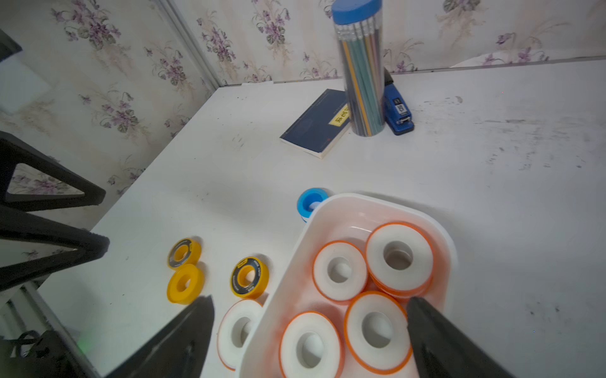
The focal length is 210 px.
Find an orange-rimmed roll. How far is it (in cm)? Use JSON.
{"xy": [310, 349], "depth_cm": 25.0}
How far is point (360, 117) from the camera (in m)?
0.389
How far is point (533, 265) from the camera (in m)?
0.235
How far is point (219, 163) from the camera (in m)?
0.523
